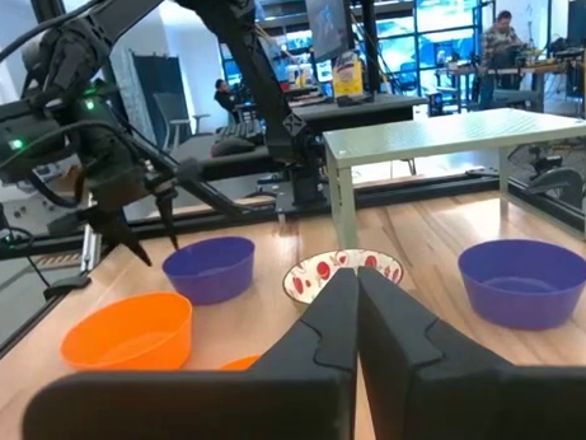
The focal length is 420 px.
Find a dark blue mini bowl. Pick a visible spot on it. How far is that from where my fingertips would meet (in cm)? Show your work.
Where the fingertips would meet: pixel (358, 284), depth ≈ 10.9 cm
Dark blue mini bowl: pixel (218, 253), depth ≈ 56.6 cm
Ahead = object depth − fingertip depth = 56.6 − 10.9 = 45.7 cm
Right of the fingertips ≈ -14.7 cm
Down from the fingertips ≈ 3.6 cm
Total distance = √(ahead² + right² + down²) = √(45.7² + (-14.7)² + 3.6²) = 48.1 cm
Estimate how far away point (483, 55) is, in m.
4.037
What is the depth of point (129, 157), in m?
0.456
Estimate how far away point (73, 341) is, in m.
0.389
